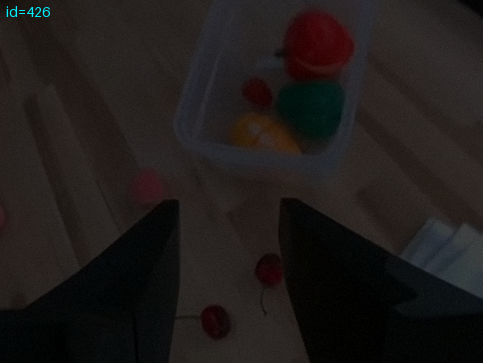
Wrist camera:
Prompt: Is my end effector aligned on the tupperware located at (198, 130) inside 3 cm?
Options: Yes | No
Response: No

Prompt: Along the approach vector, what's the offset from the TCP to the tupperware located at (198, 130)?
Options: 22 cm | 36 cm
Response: 22 cm

